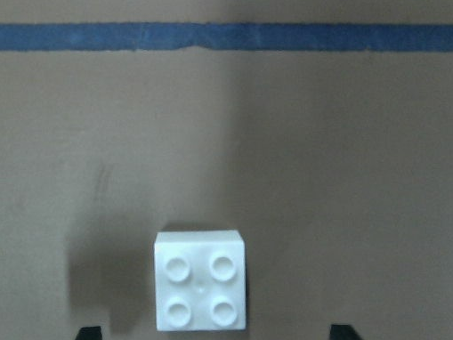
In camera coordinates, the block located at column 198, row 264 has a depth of 15.0 centimeters.
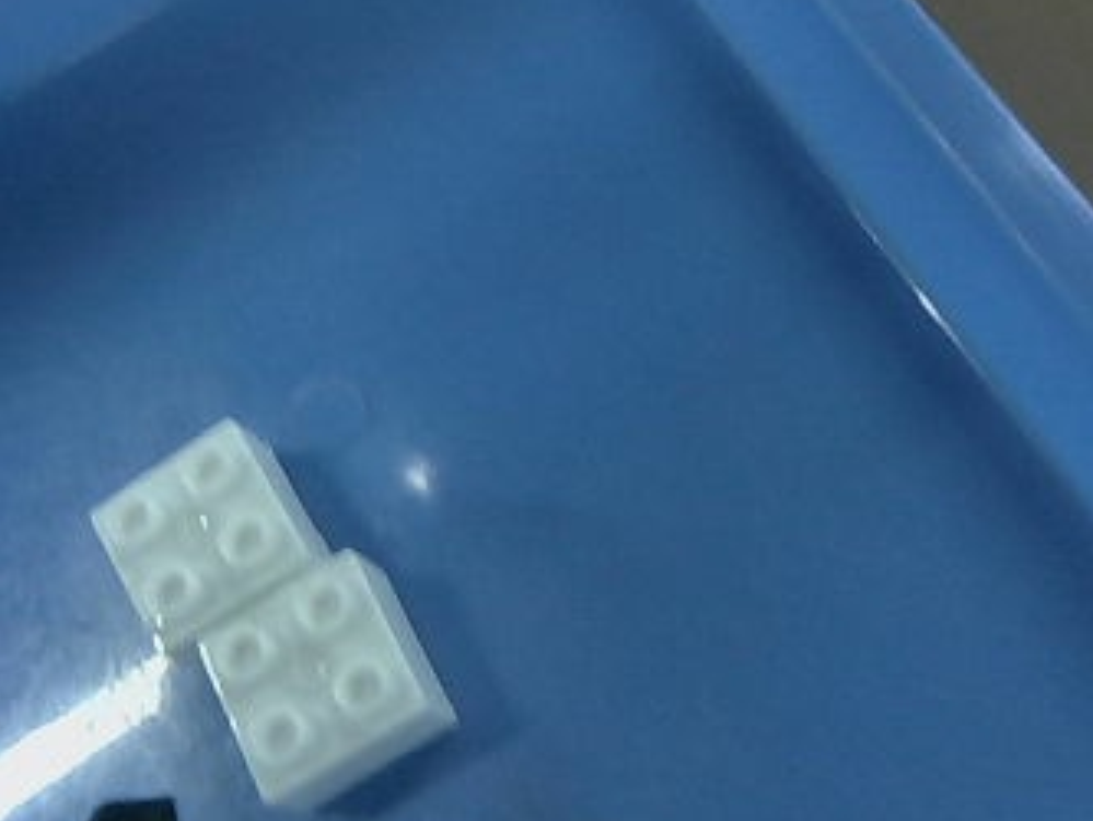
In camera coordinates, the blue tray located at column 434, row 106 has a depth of 32.0 centimeters.
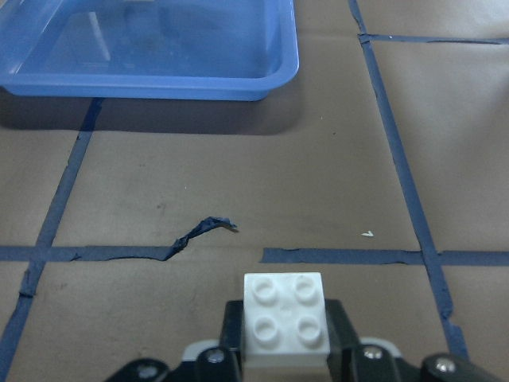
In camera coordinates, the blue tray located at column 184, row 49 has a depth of 34.8 centimeters.
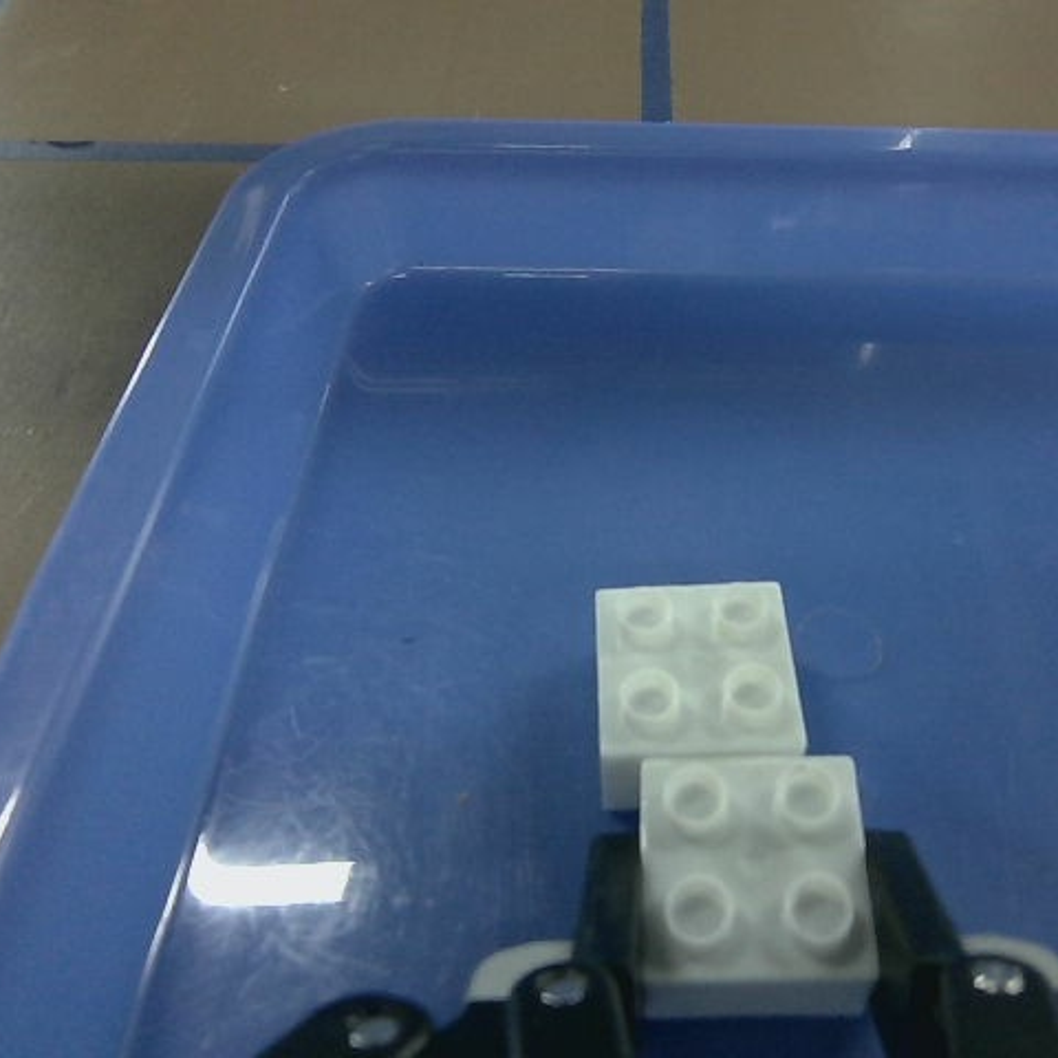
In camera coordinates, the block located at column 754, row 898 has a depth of 13.9 centimeters.
